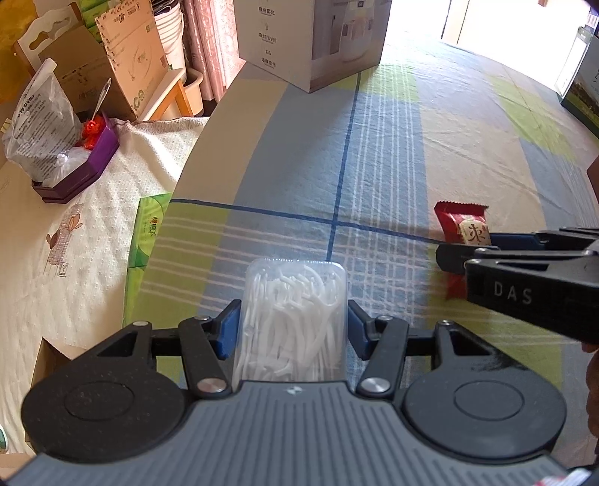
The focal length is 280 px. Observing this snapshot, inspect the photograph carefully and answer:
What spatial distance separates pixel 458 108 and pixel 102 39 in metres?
0.875

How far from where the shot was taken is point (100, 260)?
0.486 m

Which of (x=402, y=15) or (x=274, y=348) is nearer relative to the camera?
(x=274, y=348)

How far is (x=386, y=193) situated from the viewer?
210mm

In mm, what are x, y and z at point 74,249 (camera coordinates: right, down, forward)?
(-509, 26, 499)

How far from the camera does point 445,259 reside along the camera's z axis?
168 mm

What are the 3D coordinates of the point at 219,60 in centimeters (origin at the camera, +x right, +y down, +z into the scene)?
(-38.8, -93.0, 121.0)

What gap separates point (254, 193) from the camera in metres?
0.211

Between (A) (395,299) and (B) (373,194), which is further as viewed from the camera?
(B) (373,194)

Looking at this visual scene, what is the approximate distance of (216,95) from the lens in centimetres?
135.7

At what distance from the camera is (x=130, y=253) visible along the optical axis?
0.387 meters

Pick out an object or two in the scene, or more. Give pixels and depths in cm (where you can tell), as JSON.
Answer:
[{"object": "clear floss box", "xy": [294, 318]}, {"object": "green tissue pack", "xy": [144, 239], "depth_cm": 39.5}, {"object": "white humidifier box", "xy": [311, 41], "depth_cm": 21.4}, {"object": "checked cloth", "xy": [374, 150], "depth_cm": 23.2}, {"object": "plastic bag", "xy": [41, 127]}, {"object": "purple tray", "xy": [81, 165], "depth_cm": 54.2}]

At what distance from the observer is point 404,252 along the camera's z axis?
0.187 m

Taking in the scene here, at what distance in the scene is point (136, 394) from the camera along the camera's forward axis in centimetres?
5.1

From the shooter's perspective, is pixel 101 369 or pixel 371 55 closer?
pixel 101 369

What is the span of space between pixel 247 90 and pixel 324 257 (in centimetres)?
21.0

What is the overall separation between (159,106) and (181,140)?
395 mm

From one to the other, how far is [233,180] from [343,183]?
0.288 ft
